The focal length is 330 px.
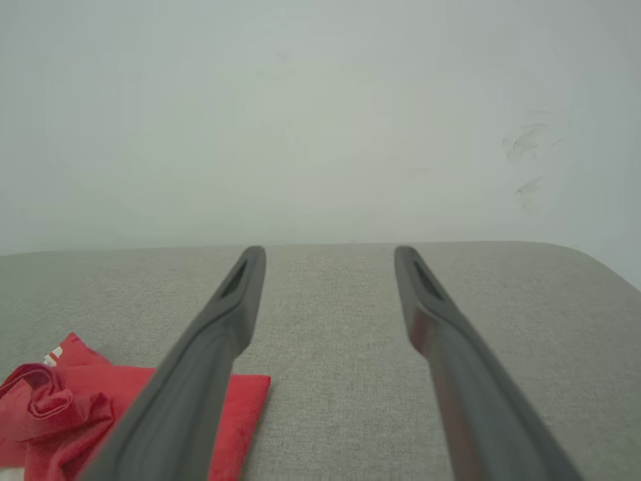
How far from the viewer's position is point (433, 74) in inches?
22.39

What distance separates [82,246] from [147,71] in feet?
1.536

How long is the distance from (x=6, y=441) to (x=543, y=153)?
2.651ft

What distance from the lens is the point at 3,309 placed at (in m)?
0.410

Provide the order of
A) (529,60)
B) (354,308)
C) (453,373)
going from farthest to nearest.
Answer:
(529,60) → (354,308) → (453,373)

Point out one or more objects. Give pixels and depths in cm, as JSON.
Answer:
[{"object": "garment", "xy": [61, 407], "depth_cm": 19.8}]

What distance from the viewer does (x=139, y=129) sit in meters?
0.669

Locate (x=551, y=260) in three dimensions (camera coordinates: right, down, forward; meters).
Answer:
(0.313, 0.027, 0.429)

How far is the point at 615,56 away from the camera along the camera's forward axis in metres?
0.521

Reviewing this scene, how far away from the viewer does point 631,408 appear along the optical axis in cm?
22.9

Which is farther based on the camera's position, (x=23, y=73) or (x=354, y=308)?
(x=23, y=73)

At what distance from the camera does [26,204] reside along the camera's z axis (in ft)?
2.553

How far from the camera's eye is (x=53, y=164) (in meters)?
0.726

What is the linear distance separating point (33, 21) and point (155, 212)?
43.2 centimetres

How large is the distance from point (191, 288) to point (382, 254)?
262mm

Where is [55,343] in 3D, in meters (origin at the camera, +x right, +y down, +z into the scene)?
(-0.281, 0.109, 0.341)

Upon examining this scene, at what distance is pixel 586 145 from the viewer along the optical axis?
23.01 inches

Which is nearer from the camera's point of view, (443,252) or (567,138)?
(443,252)
